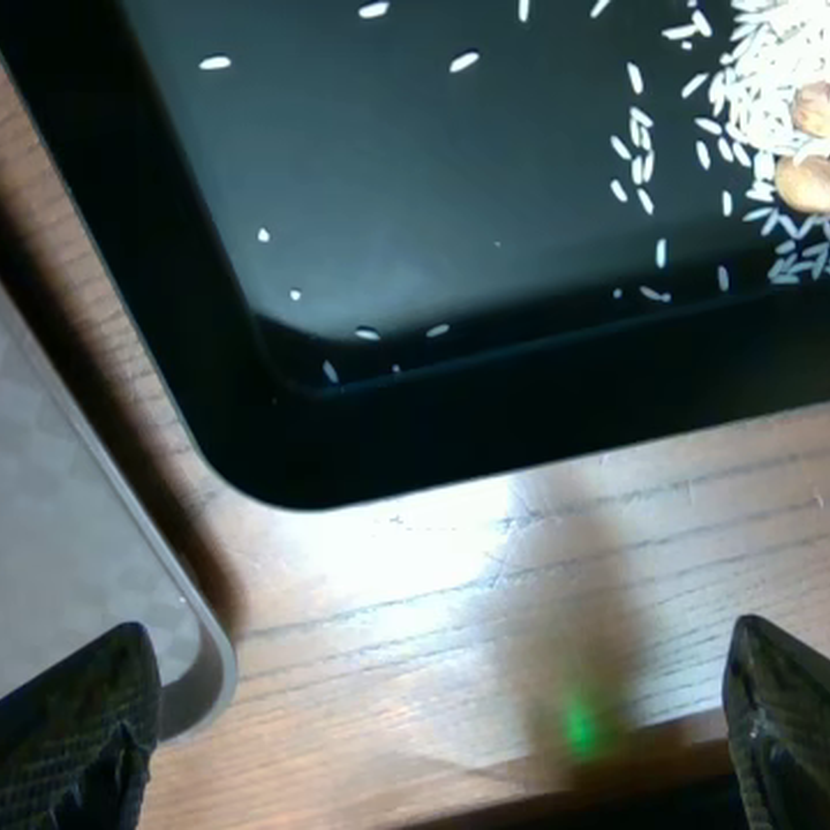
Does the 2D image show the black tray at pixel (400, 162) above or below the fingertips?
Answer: above
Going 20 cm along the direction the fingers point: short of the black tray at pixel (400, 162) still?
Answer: no
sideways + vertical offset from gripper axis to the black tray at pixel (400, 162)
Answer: left by 0.7 cm, up by 5.1 cm
